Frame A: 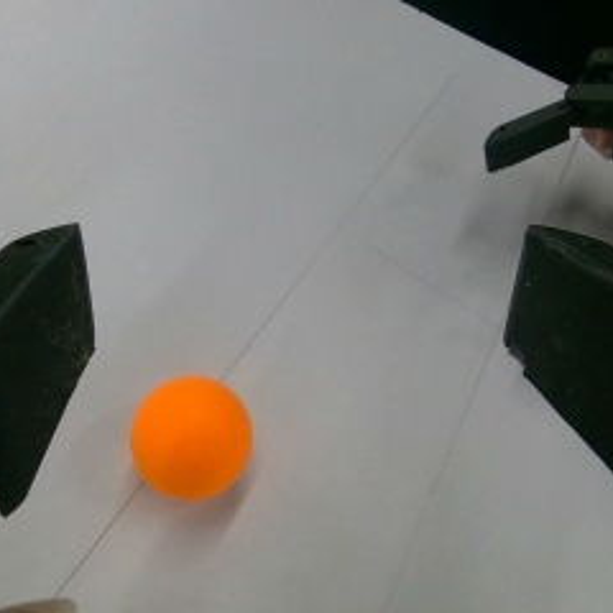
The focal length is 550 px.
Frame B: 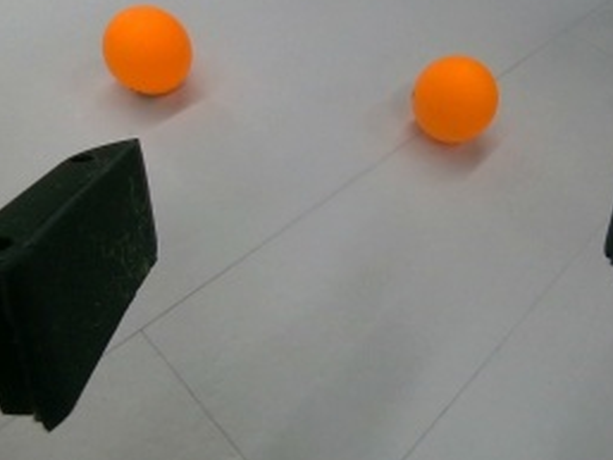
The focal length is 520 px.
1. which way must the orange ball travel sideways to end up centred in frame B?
right
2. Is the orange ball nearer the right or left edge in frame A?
left
